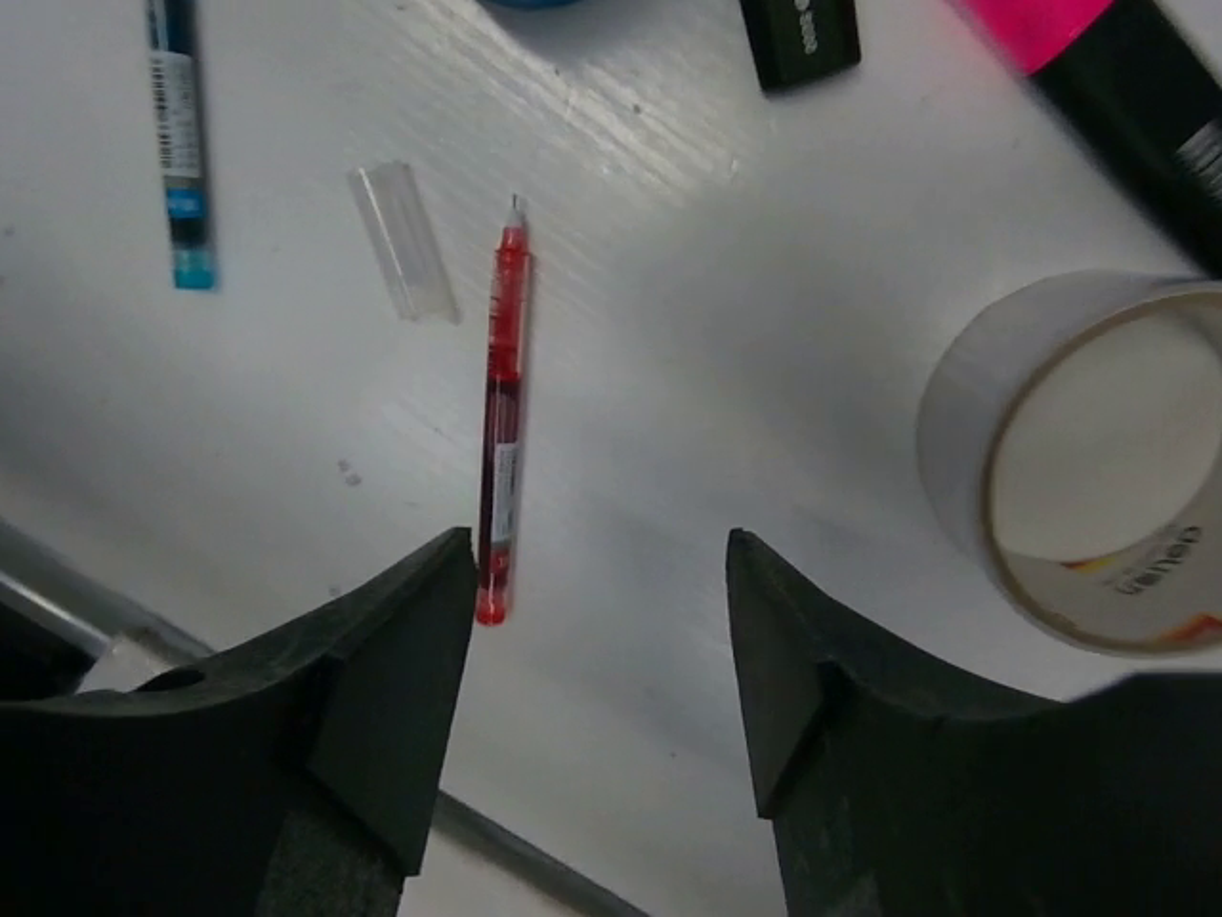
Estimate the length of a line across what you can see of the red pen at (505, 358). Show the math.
Physical size ≈ 12.5 cm
Endpoints: (491, 625), (514, 198)
Size in pixels = √((514 - 491)² + (625 - 198)²) = 428 px
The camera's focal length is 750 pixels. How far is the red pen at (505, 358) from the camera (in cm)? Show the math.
Depth = focal length · physical size / size in pixels = 750 · 12.5 / 428 = 21.9 cm
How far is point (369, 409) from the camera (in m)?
0.22
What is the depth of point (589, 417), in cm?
21.2
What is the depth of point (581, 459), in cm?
21.6
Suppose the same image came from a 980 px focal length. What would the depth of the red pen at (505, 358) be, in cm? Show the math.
Depth = focal length · physical size / size in pixels = 980 · 12.5 / 428 = 28.6 cm
